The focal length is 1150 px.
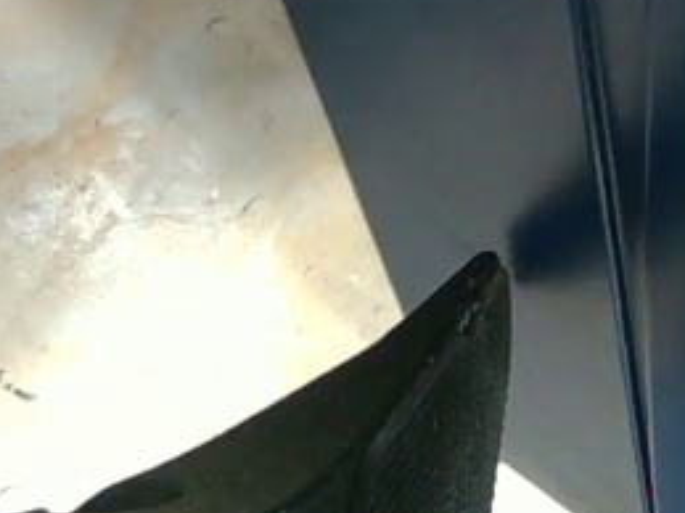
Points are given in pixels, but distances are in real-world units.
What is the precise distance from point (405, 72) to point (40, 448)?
70 millimetres

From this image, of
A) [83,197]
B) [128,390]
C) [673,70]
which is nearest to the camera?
[673,70]

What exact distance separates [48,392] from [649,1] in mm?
98

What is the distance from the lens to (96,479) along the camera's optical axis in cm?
17.2

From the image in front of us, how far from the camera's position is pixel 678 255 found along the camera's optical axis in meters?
0.110

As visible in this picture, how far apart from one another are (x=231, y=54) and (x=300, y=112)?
1.6cm

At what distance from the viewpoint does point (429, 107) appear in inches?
5.13

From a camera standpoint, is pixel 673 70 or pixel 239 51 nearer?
pixel 673 70

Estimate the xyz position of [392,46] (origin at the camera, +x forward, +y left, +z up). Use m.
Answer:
(0.128, -0.005, 0.023)

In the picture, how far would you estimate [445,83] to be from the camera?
0.123 metres

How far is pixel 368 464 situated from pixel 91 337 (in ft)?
0.261

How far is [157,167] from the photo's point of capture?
15.1cm

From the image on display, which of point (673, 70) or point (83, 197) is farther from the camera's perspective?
point (83, 197)

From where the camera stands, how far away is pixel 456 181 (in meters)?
0.138

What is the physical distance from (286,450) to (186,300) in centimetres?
7.9

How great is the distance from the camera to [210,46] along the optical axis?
0.146 m

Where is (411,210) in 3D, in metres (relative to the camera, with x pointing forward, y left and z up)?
(0.156, -0.009, 0.006)

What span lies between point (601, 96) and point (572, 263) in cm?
3.0

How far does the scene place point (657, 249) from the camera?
112mm

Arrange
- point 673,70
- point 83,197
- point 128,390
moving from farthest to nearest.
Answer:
1. point 128,390
2. point 83,197
3. point 673,70

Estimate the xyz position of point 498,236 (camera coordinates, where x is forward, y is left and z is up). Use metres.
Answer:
(0.139, -0.019, 0.002)

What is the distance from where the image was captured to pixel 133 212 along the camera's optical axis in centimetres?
15.2
